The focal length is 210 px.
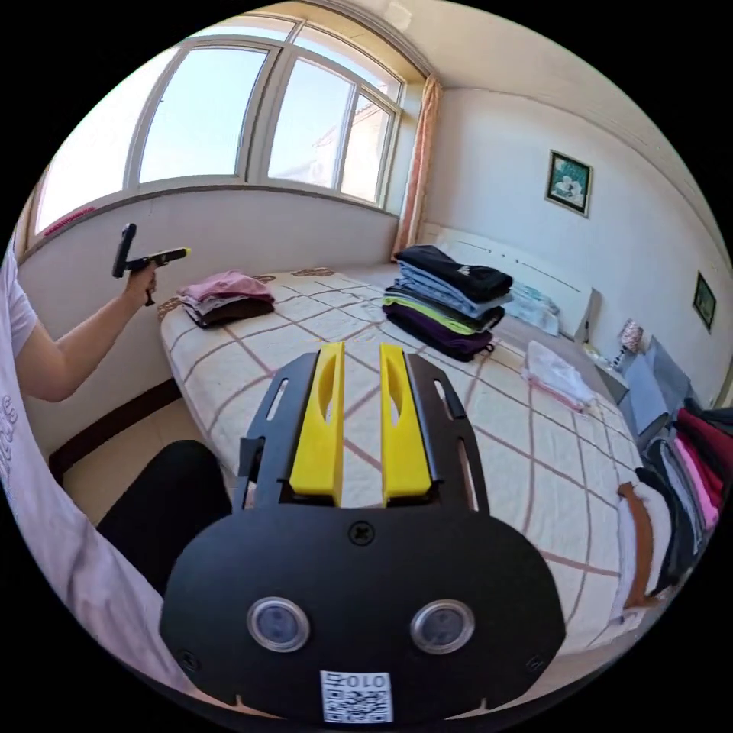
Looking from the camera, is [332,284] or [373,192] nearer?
[332,284]

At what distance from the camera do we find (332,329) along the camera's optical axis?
2.008 ft

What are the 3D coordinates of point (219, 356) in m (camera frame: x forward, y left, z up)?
(0.432, 0.349, 0.043)

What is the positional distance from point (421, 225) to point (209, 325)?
2.016 meters

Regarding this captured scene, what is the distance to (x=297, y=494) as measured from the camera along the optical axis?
6.0 cm

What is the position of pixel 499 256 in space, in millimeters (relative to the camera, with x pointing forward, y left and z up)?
(1531, -1189, 1060)

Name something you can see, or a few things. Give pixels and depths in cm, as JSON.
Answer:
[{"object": "checked bedspread", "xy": [527, 459], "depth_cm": 32.8}, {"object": "pale pinkish-white garment", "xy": [557, 376], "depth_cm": 54.6}]

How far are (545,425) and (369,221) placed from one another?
5.616 ft

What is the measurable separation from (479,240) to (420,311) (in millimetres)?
1617

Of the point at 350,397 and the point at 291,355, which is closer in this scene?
the point at 350,397

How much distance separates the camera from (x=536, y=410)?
1.522ft

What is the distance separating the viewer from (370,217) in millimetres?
1405

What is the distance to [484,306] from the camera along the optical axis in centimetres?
52.3

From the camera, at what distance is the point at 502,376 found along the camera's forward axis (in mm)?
570

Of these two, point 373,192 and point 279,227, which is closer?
point 279,227

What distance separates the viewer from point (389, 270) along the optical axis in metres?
1.518

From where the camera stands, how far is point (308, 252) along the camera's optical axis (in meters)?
1.160

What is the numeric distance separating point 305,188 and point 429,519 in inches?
60.36
